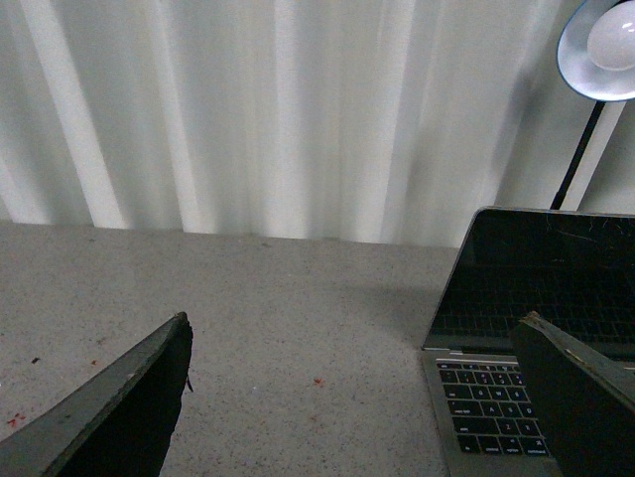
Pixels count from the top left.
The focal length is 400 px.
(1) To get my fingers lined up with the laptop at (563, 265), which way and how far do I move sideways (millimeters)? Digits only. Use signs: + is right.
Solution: 209
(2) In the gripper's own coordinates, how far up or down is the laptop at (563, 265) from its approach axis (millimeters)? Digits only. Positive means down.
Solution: 121
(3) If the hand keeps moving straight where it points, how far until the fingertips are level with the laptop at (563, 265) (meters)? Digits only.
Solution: 0.214
